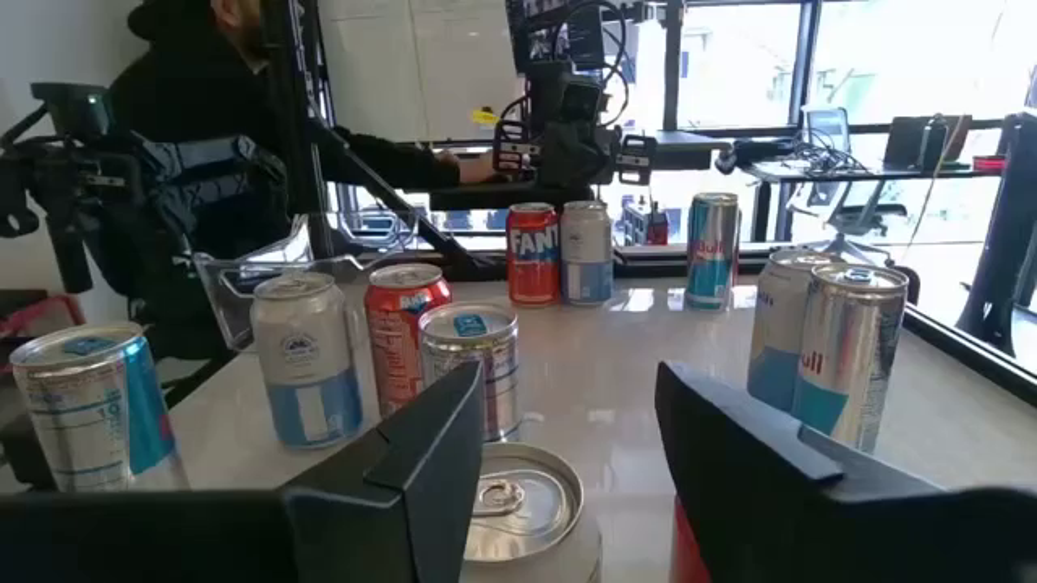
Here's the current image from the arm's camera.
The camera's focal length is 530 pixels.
Which piece, right or left, would the blue can at column 715, row 217 land in if the picture were sliced top to bottom at a point between the blue can at column 715, row 217 and the silver-topped can at column 470, row 329?
=> right
If the red can at column 535, row 258 and the silver can at column 859, row 292 were lined up directly in front of the lens without changing how far each is from it, which would be at least partly hidden, the silver can at column 859, row 292 or the red can at column 535, row 258?
=> the red can
If someone at the camera is told to take the rightmost of the two, which do they pick, the red can at column 535, row 258 or the silver can at column 859, row 292?
=> the silver can
If the arms must not cross, with one working from the image's left and the other from its right, which object goes to the left arm, the blue can at column 715, row 217 or the silver-topped can at column 470, row 329?
=> the silver-topped can
If the picture were gradually cropped from its right side, which of the red can at column 535, row 258 or the silver can at column 859, row 292 would survive longer?
=> the red can
If the image were displayed upside down on a monitor, which of the blue can at column 715, row 217 or the silver-topped can at column 470, row 329 would a viewer see further up the screen?
=> the silver-topped can
